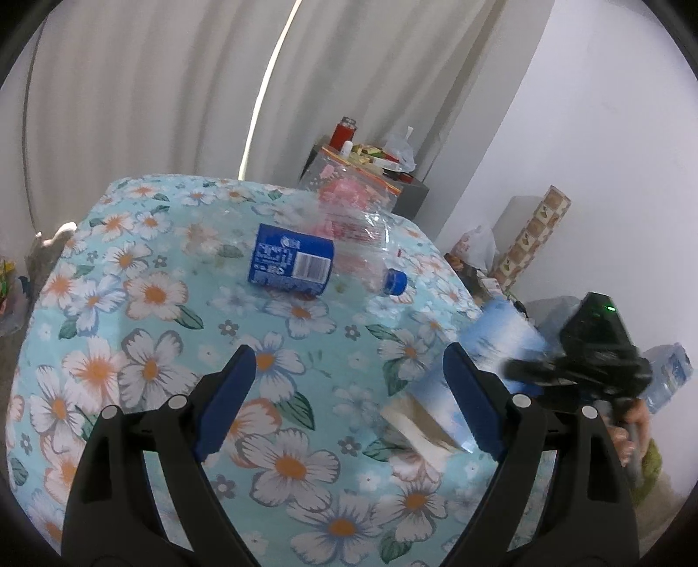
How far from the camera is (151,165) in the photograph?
76.6 centimetres

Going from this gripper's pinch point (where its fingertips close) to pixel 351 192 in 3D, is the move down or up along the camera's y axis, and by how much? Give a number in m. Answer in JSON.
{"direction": "up", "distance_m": 0.150}

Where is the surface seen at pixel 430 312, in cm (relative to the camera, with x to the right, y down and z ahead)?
(10.6, 4.5, 34.7)

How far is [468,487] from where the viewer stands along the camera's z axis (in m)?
0.17

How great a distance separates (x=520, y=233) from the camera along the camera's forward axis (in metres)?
1.38

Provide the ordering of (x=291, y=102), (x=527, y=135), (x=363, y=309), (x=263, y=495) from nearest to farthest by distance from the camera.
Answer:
(x=263, y=495), (x=363, y=309), (x=291, y=102), (x=527, y=135)

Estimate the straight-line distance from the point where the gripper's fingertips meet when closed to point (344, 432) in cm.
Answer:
10.3

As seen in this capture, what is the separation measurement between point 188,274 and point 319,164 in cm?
23.1

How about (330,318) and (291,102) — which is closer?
(330,318)

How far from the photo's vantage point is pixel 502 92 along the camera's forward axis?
952 millimetres

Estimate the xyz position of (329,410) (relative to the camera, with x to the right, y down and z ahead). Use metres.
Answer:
(-0.017, 0.106, 0.198)

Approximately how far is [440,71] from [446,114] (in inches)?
10.39

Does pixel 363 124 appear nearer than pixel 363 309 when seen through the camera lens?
No

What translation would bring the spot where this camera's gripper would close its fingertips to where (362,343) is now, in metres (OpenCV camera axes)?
(0.012, 0.031, 0.134)

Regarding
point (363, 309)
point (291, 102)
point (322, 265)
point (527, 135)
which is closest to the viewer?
point (322, 265)

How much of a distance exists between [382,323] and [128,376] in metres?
0.26

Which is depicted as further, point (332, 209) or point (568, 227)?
point (568, 227)

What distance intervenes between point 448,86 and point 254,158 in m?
1.16

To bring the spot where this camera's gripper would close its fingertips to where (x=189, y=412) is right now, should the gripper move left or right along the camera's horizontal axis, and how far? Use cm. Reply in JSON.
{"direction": "left", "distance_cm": 4.9}

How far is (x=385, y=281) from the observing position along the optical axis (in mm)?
320

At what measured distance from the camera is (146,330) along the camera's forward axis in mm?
178

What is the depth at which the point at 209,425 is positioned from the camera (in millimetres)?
66

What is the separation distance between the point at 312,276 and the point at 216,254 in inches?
4.75

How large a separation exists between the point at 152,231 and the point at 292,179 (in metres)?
0.92

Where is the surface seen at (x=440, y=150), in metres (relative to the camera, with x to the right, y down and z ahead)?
(0.509, -0.724, 1.338)

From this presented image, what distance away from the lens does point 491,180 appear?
1280 mm

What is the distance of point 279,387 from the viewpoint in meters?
0.20
